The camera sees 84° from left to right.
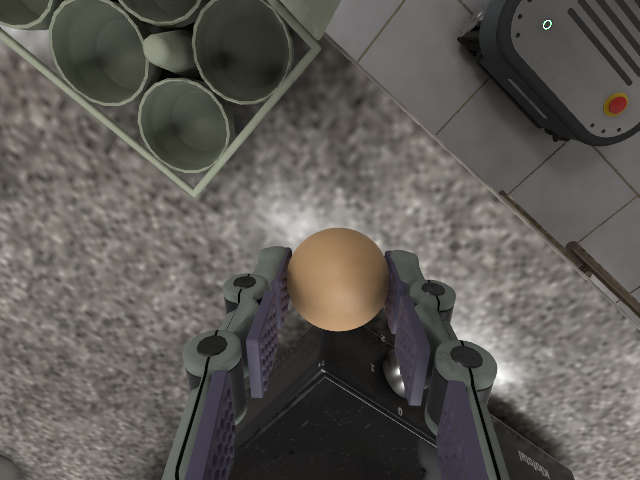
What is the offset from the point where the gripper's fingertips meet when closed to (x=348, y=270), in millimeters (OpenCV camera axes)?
(3, -11, -23)

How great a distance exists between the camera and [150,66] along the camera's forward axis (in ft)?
0.585

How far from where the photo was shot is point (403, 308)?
4.45 inches

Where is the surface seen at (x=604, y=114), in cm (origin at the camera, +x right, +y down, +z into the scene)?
(60.4, -26.6, 75.3)

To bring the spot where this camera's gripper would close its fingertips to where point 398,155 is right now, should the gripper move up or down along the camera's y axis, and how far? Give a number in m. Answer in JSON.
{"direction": "up", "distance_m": 0.074}

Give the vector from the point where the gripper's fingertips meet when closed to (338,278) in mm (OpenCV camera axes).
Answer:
(-1, -9, -23)

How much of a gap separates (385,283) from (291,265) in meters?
0.035

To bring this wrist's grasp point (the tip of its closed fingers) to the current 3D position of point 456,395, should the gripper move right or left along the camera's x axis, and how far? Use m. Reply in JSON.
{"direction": "right", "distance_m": 0.024}

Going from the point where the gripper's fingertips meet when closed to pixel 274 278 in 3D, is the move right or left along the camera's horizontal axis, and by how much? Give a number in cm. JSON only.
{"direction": "left", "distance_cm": 2.3}

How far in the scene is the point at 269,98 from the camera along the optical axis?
18.0 centimetres

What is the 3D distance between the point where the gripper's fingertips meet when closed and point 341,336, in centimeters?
11.3

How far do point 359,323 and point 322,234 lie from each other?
36mm

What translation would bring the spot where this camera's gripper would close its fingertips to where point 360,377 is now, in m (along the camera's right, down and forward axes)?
(0.020, 0.068, 0.091)

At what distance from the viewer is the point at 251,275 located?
0.417ft

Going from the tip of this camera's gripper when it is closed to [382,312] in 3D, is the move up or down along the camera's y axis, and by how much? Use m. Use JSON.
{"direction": "down", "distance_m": 0.035}

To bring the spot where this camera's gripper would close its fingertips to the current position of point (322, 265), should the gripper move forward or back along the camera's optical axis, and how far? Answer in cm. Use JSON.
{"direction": "back", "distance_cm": 2.1}

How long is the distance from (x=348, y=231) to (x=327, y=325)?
0.036 m

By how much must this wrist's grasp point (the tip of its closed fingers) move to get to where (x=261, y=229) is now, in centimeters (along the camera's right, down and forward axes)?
(-4.7, -2.8, 10.9)

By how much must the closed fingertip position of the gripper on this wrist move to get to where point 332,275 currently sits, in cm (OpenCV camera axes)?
(-0.3, -1.0, -2.3)

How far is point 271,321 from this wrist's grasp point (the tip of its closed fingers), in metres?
0.035
